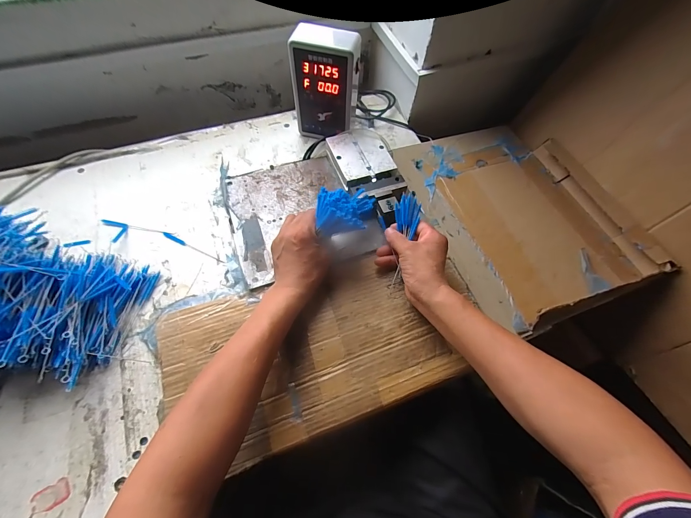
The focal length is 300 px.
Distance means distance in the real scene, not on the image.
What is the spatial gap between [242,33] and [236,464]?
0.738m

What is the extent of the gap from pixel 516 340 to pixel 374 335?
0.177m

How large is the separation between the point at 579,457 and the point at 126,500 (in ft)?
1.209

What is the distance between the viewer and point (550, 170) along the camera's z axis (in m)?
0.604

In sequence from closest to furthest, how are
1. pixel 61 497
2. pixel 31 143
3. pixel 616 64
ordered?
1. pixel 61 497
2. pixel 616 64
3. pixel 31 143

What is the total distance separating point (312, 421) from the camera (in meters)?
0.375

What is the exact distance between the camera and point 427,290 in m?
0.383

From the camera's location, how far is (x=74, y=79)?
0.573 meters

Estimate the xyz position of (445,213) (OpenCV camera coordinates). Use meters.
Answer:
(0.178, -0.080, 0.533)

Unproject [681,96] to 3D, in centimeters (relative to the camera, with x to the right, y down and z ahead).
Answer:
(54.4, -26.3, 48.5)

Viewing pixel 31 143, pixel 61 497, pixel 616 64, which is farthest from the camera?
pixel 31 143

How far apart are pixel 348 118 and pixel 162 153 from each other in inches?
14.75

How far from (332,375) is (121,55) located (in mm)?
682

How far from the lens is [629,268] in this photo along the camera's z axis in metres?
0.503

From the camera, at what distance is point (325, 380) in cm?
39.8

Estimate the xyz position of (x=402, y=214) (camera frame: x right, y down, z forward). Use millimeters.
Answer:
(88, -67, 457)

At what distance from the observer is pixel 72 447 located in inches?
13.88

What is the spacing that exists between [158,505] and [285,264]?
0.263 m

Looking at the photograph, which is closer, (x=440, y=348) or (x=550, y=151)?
(x=440, y=348)

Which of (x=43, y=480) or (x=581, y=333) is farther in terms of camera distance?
(x=581, y=333)

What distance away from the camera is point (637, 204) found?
53.1 cm

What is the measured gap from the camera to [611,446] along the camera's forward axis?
0.818 ft
